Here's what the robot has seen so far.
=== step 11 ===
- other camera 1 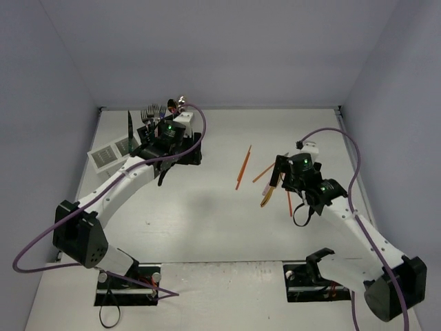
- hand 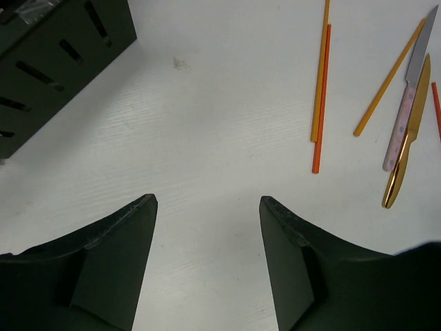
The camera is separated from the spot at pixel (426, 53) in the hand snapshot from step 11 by 359 mm.
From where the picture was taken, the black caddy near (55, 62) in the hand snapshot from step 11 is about 209 mm away.
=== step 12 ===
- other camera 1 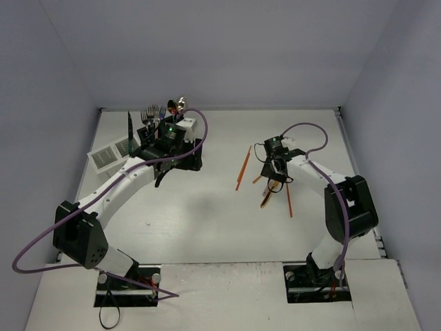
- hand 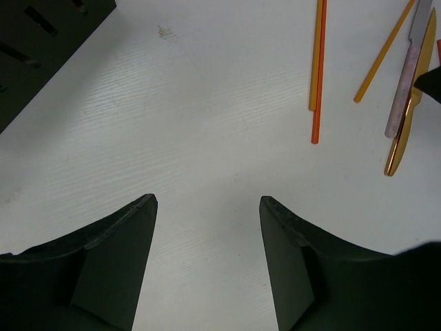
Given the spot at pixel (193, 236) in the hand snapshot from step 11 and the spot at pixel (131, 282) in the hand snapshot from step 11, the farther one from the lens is the spot at pixel (193, 236) in the hand snapshot from step 11.
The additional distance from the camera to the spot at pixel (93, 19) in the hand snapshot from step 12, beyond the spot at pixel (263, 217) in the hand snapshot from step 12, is 108 mm.
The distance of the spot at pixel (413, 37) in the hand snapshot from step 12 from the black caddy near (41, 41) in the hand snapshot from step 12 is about 405 mm.
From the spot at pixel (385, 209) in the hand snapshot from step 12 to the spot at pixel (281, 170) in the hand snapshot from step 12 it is 159 mm.
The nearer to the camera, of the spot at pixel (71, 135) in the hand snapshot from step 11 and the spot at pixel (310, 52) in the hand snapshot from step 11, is the spot at pixel (71, 135) in the hand snapshot from step 11.
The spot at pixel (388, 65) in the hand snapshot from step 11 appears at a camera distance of 350 mm.
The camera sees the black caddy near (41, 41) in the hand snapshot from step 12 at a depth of 210 mm.
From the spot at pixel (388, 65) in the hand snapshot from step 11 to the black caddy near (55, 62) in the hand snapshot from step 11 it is 382 mm.
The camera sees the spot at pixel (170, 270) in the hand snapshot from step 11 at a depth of 313 mm.
